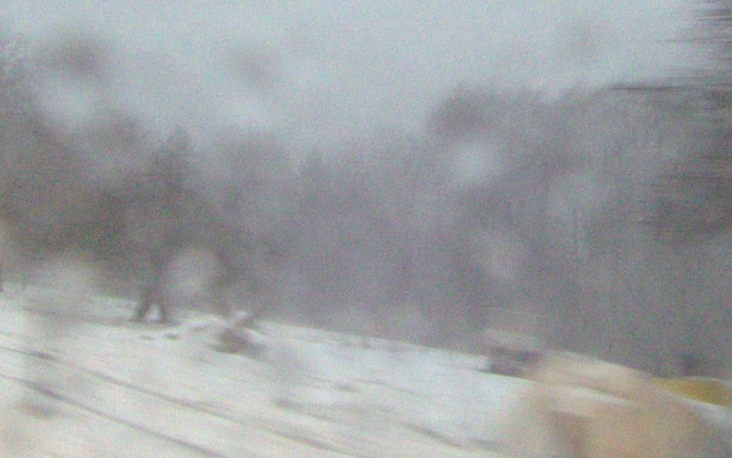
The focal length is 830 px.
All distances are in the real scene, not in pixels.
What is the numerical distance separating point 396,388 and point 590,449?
24.4 feet

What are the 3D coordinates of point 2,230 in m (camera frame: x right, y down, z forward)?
(-12.88, 0.08, 29.80)

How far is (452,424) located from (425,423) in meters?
0.66

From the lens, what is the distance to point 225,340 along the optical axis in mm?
16697

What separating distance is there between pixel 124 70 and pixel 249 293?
22.9 meters

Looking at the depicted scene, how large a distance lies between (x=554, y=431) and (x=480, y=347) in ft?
61.2

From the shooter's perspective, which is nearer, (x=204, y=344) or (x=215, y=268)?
(x=204, y=344)

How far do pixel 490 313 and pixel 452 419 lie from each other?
16119 mm

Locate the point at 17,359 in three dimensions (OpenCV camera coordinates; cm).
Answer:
(-384, 138, 916)

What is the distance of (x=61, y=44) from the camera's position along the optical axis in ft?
3.77

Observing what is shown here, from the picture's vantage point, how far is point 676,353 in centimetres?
836

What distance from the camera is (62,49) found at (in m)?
1.16

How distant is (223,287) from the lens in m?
23.9

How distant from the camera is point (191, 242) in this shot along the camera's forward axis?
23585 mm

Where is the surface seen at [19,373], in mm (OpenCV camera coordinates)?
(-3333, 1346, 8016)

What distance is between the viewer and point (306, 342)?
2687cm

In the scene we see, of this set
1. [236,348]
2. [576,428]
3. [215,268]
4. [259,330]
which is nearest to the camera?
[576,428]

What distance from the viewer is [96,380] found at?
887cm

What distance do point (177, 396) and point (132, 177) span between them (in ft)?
48.9

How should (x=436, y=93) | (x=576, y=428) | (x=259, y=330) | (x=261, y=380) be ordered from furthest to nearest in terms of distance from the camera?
(x=259, y=330)
(x=261, y=380)
(x=576, y=428)
(x=436, y=93)

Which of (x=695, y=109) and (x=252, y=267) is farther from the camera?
(x=252, y=267)

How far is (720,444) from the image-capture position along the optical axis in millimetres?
9422

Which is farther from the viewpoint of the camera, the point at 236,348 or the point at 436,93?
the point at 236,348
